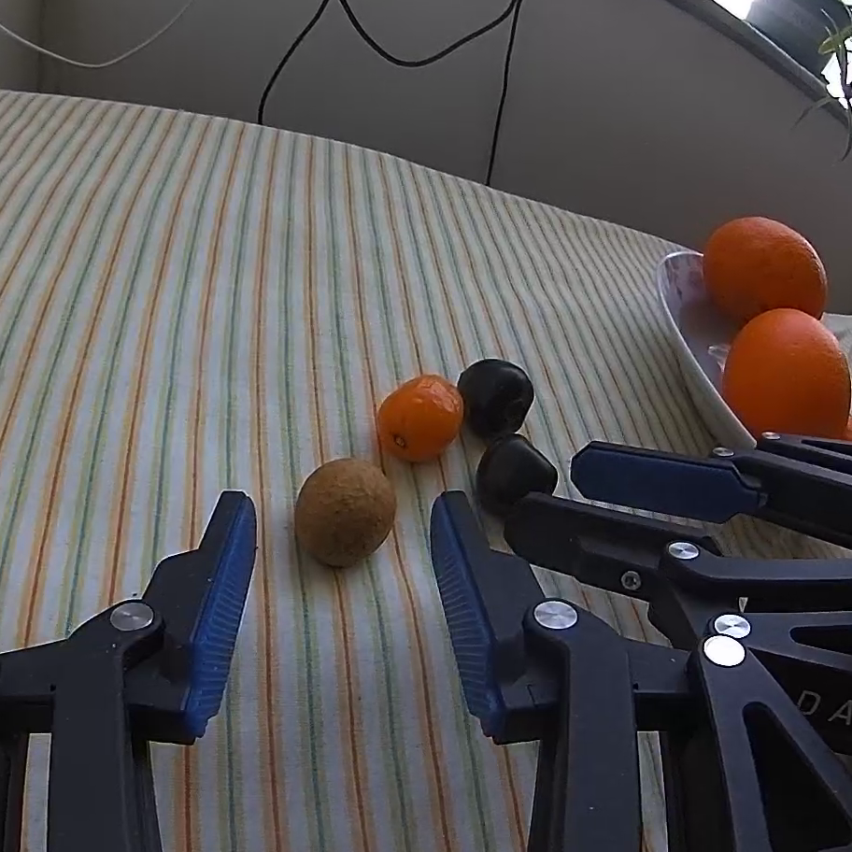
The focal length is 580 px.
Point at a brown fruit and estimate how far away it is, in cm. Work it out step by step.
Position in the image: (347, 499)
Endpoints: (336, 565), (353, 459)
Size in pixels = sqrt((353 - 336)^2 + (565 - 459)^2) = 107 px
Real size ≈ 2.7 cm
Depth = focal length * real size / size in pixels = 580 * 2.7 / 107 = 14.6 cm
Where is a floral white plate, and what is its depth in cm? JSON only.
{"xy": [700, 331], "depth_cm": 25.9}
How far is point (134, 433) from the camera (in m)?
0.149
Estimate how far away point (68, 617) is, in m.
0.110
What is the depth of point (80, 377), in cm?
15.6
